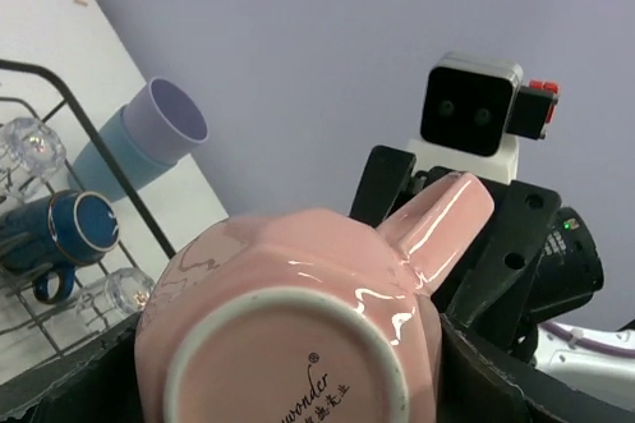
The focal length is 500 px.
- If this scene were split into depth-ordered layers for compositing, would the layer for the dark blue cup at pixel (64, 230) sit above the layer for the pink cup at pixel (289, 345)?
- No
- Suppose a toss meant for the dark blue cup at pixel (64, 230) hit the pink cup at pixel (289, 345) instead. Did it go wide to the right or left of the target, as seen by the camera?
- Right
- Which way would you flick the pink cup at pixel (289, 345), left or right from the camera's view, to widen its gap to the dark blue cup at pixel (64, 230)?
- Right
